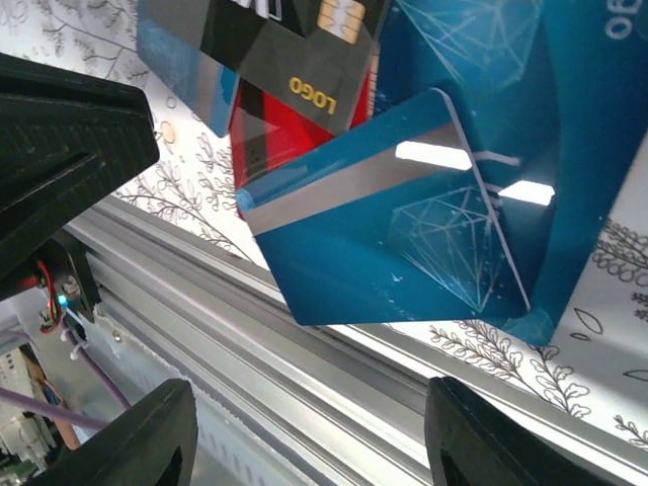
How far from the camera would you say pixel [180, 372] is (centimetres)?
roughly 25.8 centimeters
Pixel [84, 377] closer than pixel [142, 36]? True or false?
false
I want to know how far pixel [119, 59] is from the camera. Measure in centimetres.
roughly 17.2 centimeters
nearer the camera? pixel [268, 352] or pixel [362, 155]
pixel [362, 155]
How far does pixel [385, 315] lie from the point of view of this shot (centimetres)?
roughly 12.8 centimeters
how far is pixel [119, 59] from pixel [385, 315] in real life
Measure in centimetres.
roughly 14.5 centimeters
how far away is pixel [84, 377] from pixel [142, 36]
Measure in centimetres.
roughly 41.9 centimeters
